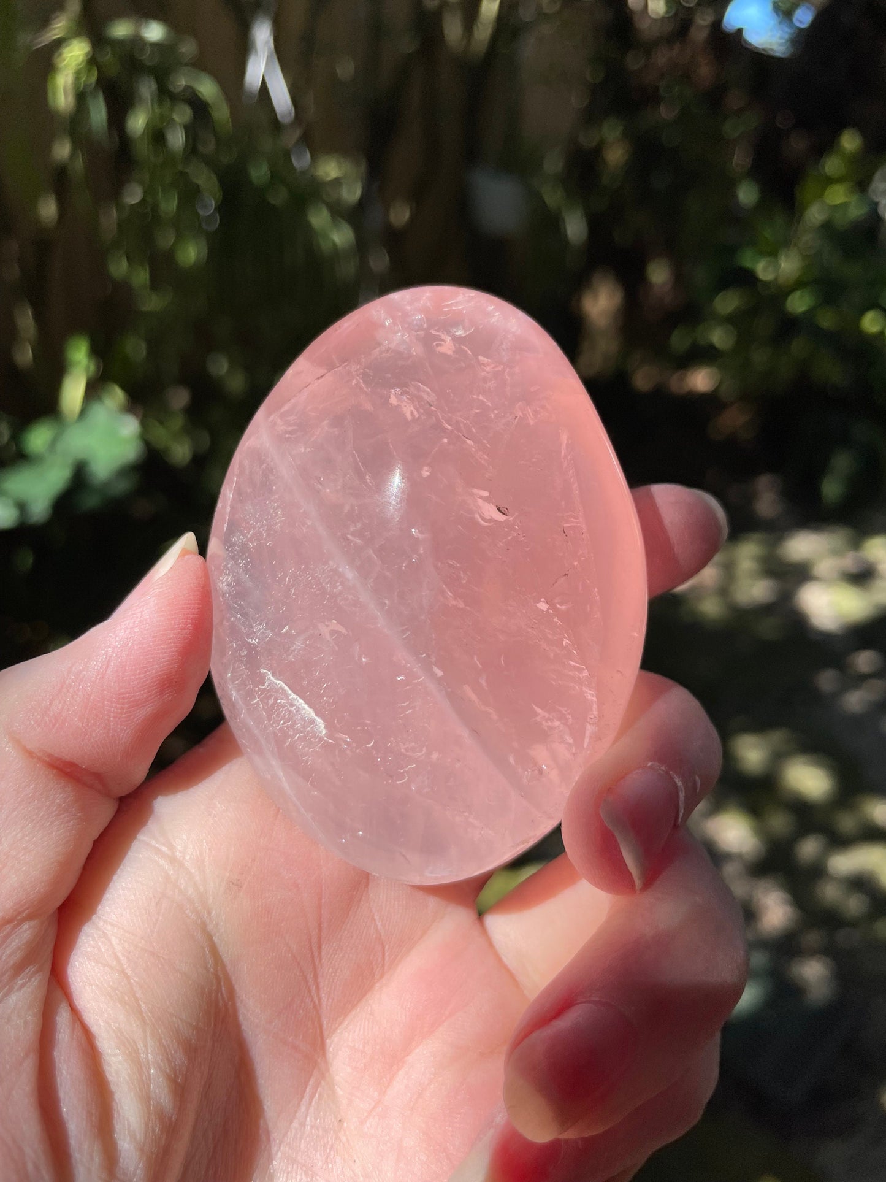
Input: Tell me the distance from the viewpoint to the rose quartz palm stone seen at <425, 585>.
Output: about 5.8 inches
Input: Tell me the distance from the viewpoint to the surface at <481, 608>.
Output: about 5.8 inches
Input: Tell me the distance from the viewpoint to the surface at <196, 624>.
Output: about 6.3 inches
Input: Tell me the distance from the viewpoint to the surface at <412, 450>.
Output: about 5.9 inches
Input: Tell me the distance from the viewpoint to the surface at <509, 997>.
Output: about 6.8 inches
